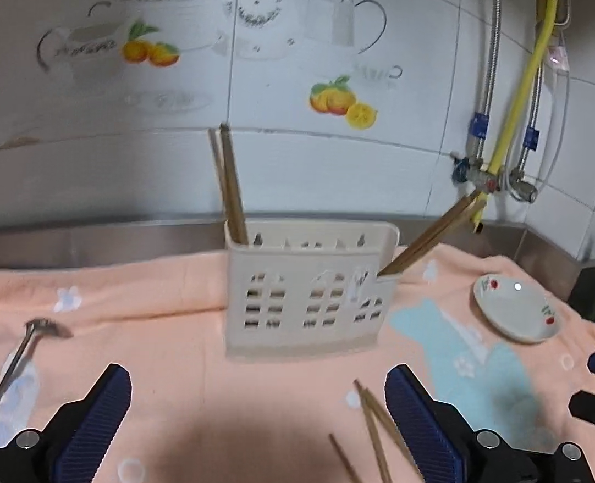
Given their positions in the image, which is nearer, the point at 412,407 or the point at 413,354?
the point at 412,407

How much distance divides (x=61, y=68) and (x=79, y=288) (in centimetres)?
27.7

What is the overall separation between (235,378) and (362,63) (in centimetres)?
41.2

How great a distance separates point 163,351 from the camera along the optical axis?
1.116ft

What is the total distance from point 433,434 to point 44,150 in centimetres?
44.3

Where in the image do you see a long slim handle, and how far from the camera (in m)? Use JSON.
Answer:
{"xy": [7, 381], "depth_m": 0.227}

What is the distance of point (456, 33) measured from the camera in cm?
40.9

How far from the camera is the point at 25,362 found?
26.1 centimetres

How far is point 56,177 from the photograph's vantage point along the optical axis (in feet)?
1.089

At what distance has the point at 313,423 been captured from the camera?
0.293 m

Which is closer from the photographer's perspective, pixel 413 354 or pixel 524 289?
pixel 413 354

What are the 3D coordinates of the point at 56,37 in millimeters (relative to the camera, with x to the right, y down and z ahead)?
(-258, -244, 258)

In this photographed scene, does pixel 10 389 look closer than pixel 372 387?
Yes

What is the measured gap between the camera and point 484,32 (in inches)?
16.53

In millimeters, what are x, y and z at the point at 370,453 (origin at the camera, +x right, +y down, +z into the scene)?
(74, 194, 267)

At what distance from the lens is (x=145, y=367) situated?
0.313 meters

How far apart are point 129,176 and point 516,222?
734 mm

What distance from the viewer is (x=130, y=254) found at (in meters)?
0.381
